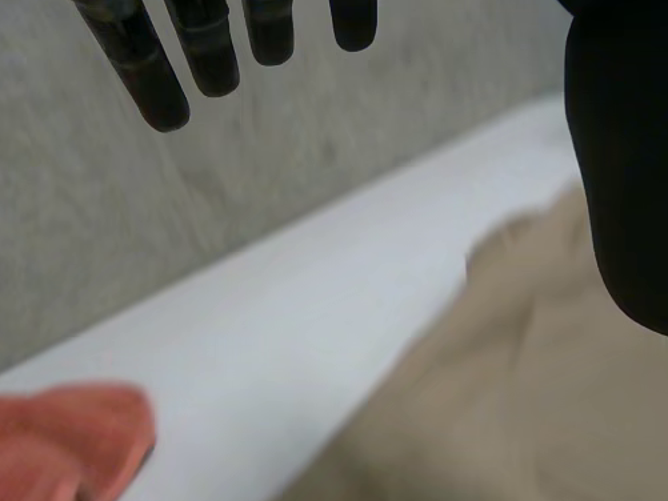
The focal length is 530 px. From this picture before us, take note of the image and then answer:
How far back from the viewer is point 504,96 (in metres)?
0.89

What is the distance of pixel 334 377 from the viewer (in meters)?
0.35

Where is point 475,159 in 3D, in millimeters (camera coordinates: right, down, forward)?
(194, -126, 705)

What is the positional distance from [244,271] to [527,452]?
422 mm

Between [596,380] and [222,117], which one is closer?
[596,380]

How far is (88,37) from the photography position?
0.58 m

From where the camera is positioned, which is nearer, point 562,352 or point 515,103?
point 562,352

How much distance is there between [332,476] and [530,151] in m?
0.51

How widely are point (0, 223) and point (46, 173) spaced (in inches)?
2.65

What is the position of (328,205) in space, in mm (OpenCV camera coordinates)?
(-7, -64, 745)

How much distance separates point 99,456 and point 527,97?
0.87 meters

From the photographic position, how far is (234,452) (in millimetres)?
316

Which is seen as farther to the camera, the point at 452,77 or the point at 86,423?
the point at 452,77

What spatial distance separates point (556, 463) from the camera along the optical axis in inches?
9.10

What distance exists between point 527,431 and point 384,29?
64.8 centimetres

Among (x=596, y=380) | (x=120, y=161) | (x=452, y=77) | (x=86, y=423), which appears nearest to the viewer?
(x=596, y=380)

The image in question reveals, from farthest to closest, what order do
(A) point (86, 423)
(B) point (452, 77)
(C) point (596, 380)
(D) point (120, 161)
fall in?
(B) point (452, 77) > (D) point (120, 161) > (A) point (86, 423) > (C) point (596, 380)

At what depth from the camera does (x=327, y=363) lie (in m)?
0.36

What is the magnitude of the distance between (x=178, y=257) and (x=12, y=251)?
0.562 ft

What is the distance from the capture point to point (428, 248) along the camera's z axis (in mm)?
478

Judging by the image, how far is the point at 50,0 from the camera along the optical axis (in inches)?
21.83

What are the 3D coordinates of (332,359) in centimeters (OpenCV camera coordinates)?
(0.0, 7.5, 36.8)

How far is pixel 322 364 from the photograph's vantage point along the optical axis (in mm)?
366
